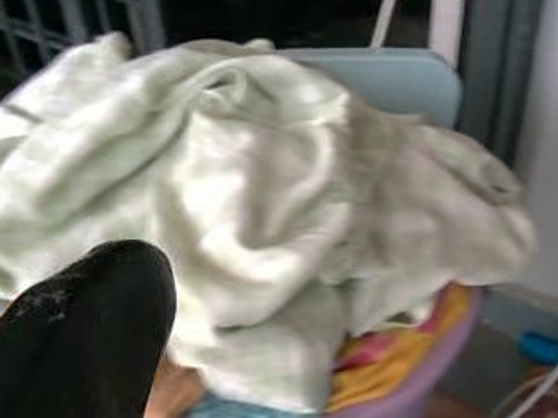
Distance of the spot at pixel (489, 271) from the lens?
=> 15.9 inches
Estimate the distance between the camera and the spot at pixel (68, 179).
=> 14.5 inches
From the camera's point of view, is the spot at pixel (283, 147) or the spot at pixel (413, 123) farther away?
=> the spot at pixel (413, 123)
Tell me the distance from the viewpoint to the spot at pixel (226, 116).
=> 14.4 inches
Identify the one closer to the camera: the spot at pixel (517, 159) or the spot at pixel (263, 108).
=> the spot at pixel (263, 108)
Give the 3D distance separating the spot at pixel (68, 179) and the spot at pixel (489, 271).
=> 9.8 inches
